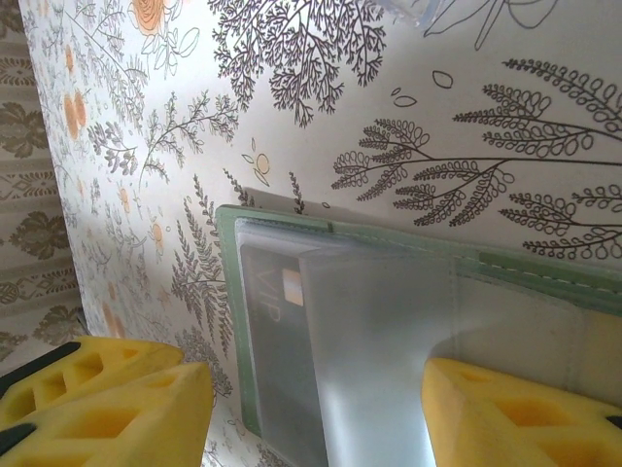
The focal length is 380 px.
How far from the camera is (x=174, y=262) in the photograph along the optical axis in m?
0.22

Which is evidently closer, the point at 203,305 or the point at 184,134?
the point at 184,134

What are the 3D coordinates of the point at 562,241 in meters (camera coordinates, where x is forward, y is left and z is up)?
(0.071, -0.047, -0.002)

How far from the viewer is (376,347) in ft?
0.33

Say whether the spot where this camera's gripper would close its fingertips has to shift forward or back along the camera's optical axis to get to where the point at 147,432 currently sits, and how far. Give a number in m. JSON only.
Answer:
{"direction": "back", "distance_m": 0.032}

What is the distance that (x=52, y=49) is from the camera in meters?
0.34

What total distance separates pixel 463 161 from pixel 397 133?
18 millimetres

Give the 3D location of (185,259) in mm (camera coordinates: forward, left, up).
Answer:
(208, 71, -14)

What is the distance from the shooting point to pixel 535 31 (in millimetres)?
67

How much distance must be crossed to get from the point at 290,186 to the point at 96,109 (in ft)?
0.73

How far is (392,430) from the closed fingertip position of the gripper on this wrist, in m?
0.03

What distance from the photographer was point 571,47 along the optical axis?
0.209ft

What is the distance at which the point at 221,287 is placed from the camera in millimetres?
182

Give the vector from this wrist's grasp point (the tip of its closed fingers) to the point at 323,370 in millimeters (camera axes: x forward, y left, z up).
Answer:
(22, -2, -6)

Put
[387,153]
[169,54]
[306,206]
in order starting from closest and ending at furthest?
1. [387,153]
2. [306,206]
3. [169,54]

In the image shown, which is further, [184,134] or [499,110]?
[184,134]

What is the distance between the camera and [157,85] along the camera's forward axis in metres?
0.19

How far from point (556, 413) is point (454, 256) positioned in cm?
3.5

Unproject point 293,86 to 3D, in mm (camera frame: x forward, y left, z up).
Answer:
(116, 6, 45)

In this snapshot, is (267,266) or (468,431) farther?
(267,266)

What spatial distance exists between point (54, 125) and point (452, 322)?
462 mm

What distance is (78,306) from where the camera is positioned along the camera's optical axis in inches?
22.56

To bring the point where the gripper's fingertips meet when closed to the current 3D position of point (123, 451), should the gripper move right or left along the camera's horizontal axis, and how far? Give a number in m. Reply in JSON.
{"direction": "left", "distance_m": 0.030}

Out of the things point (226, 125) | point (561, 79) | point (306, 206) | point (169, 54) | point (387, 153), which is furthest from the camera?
point (169, 54)

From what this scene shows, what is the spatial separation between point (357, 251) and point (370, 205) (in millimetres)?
13

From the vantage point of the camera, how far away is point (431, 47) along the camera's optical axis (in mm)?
82

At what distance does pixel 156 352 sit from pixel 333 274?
0.275 feet
